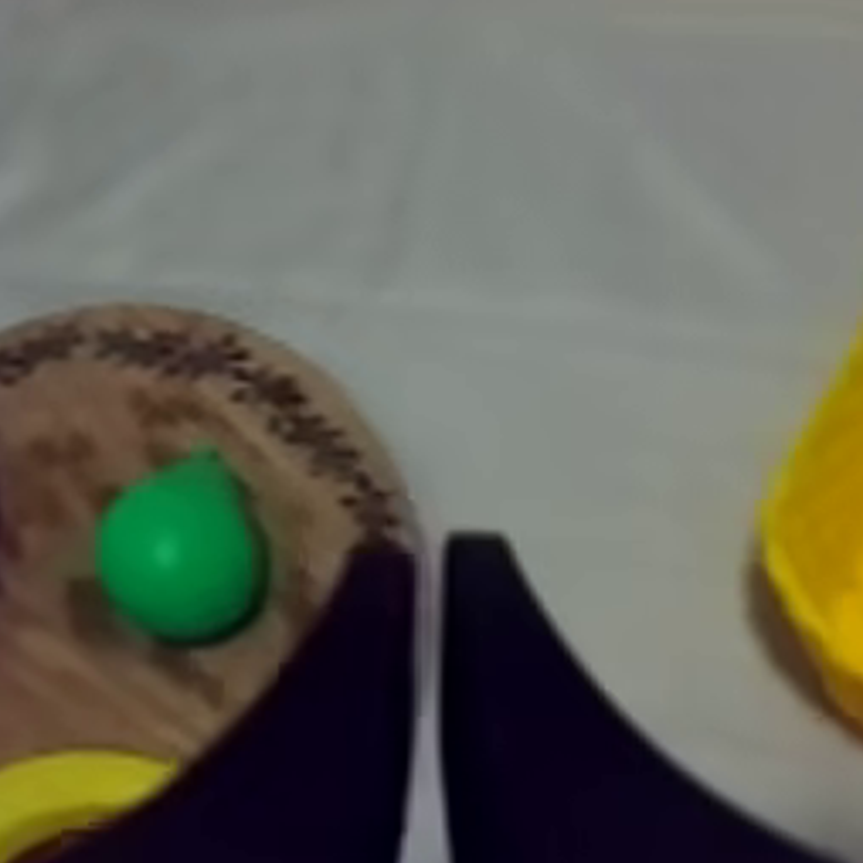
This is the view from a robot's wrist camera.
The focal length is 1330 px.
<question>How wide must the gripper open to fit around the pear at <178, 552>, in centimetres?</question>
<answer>about 6.3 cm</answer>
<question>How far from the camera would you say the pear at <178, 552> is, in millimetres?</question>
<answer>about 477 mm</answer>
